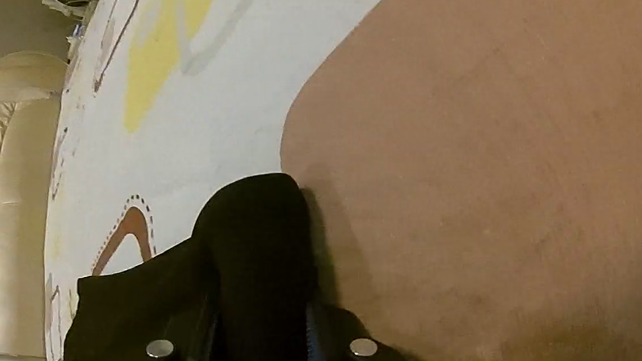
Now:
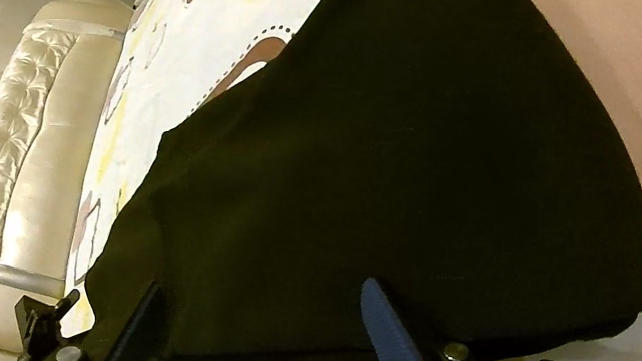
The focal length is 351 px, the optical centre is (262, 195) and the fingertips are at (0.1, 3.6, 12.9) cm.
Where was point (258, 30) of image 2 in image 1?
[129, 190]
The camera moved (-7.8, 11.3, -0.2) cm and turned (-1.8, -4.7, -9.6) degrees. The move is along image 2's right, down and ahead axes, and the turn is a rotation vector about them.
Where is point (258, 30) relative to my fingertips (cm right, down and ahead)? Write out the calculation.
Same point in image 1: (129, 190)
Lens distortion: too large to triangulate
Estimated depth ≈ 28.0 cm
Right of the camera ≈ -0.4 cm
Down from the camera ≈ -14.3 cm
From the fingertips = (right, down, depth) − fingertips = (-0.4, -14.3, 28.0) − (0.1, 3.6, 12.9) = (-0.5, -17.9, 15.1) cm
Between the fingers? no
